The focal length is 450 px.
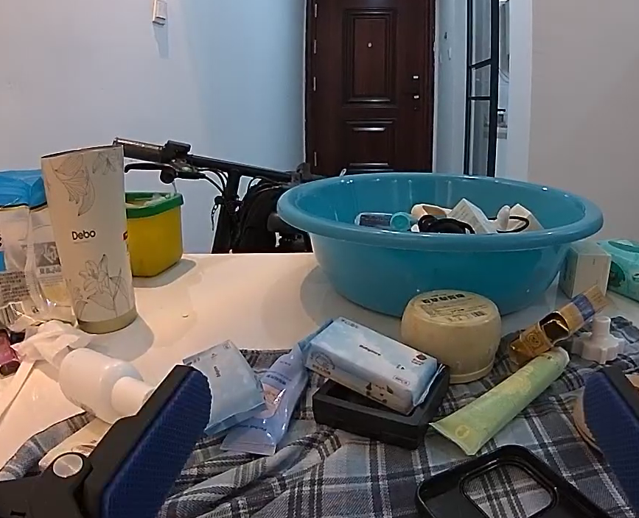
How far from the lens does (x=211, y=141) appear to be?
1.859 m

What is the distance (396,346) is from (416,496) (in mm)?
110

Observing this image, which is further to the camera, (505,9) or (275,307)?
(505,9)

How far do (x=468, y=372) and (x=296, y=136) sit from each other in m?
3.638

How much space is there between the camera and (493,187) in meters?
0.578

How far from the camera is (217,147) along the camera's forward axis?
1935 millimetres

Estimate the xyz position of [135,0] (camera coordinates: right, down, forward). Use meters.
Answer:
(-0.575, -0.740, 1.104)

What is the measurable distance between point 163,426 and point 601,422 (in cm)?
9.6

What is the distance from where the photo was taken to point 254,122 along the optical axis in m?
2.467

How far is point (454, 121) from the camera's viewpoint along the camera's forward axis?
329.7 cm

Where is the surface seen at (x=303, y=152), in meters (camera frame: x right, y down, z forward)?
(-0.162, -0.966, 4.077)

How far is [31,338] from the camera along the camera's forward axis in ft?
1.097

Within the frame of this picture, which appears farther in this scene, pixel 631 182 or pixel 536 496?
pixel 631 182

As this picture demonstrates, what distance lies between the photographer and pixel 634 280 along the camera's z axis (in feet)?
1.302

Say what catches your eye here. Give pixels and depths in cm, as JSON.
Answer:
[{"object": "blue basin", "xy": [435, 249], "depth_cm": 32.1}]

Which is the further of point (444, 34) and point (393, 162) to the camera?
point (393, 162)

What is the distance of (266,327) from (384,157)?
3955 millimetres

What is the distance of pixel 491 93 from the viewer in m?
2.314
